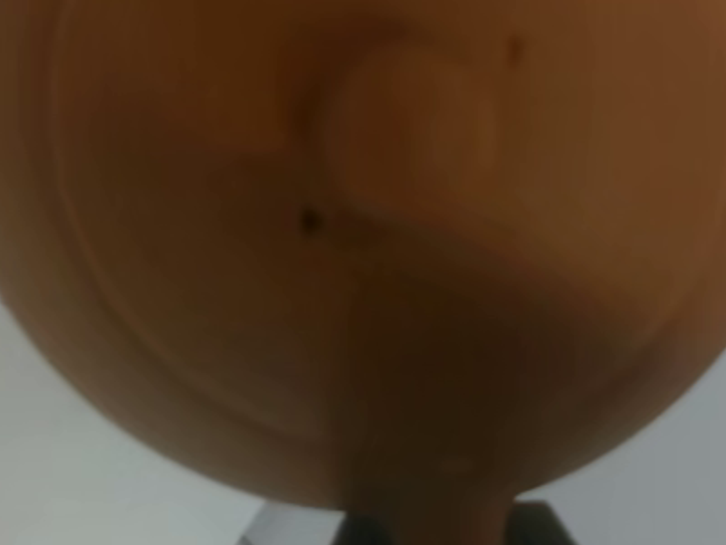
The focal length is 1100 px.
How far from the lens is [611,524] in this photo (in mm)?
447

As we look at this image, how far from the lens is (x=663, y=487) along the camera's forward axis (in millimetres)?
438

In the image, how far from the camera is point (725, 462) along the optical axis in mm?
427

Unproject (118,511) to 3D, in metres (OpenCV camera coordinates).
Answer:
(-0.074, 0.072, 0.337)

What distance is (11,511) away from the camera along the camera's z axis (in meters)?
0.29

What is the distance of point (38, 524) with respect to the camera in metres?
0.31

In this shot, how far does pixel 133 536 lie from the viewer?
36.0 centimetres

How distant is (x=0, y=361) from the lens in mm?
243

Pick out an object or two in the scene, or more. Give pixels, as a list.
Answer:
- teapot (382, 167)

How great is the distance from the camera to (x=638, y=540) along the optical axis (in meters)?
0.44

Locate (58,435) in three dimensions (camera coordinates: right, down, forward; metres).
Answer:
(-0.076, 0.041, 0.282)
